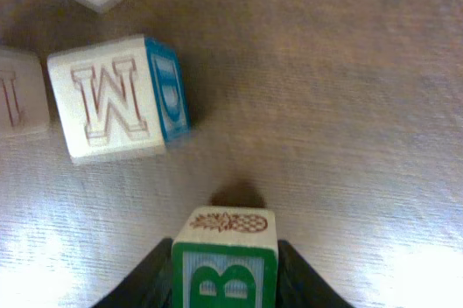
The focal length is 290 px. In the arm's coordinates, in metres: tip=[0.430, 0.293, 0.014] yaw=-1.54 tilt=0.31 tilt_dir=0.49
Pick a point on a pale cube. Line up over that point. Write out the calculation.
Pale cube: at (224, 251)
Where the gripper would land: (222, 253)
Error right in the picture: about 0.003 m
Error up in the picture: about 0.011 m
Picture right, in the arm's axes = (cos(yaw), sin(yaw)) = (cos(-1.54), sin(-1.54)) = (0.031, -1.000)
Picture up, in the arm's axes = (-sin(yaw), cos(yaw)) = (1.000, 0.031)
Move = error right * picture right + error up * picture up = 0.003 * (0.031, -1.000) + 0.011 * (1.000, 0.031) = (0.011, -0.003) m
Target = tip + move = (0.430, 0.293) + (0.011, -0.003) = (0.441, 0.290) m
Length of the move = sqrt(0.011^2 + (-0.003)^2) = 0.011 m
Lined up before the move (within 0.02 m)? 0.011 < 0.02, so yes
